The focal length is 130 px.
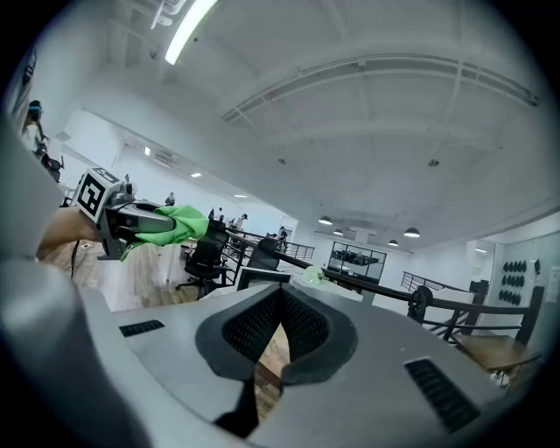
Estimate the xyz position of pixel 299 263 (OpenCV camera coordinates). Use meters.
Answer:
(0.217, 0.508, 1.503)

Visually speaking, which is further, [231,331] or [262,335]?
[262,335]

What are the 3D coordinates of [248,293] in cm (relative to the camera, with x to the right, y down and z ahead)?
(-2.4, 5.2, 8.6)

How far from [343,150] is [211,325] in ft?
11.674

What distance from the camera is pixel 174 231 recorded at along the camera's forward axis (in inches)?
8.10

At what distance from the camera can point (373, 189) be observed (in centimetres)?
348.6

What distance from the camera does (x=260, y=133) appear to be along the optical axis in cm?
296.5

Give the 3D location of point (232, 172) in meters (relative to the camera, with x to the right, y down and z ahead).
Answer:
(-1.255, -1.229, 3.172)

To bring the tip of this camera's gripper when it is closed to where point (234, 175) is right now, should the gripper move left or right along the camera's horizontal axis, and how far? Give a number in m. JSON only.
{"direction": "left", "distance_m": 1.197}

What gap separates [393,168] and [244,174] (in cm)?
378.4

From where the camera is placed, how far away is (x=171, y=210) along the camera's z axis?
0.690 feet

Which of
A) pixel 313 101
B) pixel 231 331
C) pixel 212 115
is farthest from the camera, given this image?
pixel 212 115

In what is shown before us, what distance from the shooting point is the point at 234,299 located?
0.076 metres

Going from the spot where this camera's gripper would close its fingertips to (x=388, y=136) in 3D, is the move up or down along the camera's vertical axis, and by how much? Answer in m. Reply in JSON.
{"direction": "up", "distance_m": 1.713}

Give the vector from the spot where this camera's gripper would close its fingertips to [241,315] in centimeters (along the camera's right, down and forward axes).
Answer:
(-1.5, 0.0, -4.4)

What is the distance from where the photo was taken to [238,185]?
340.8cm

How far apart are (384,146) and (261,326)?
3438 millimetres

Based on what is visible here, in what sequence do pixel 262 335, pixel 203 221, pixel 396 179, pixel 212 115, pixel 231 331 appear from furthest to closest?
pixel 396 179 → pixel 212 115 → pixel 203 221 → pixel 262 335 → pixel 231 331

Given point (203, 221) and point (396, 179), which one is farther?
point (396, 179)

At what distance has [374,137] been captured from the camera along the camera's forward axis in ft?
6.869

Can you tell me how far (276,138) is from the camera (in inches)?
120.00

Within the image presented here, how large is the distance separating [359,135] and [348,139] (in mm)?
257

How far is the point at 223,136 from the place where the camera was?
106.07 inches

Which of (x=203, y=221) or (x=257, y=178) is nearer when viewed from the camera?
(x=203, y=221)

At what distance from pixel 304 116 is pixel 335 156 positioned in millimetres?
1245

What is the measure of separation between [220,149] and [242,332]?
3529 mm

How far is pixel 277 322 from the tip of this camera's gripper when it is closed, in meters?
0.034
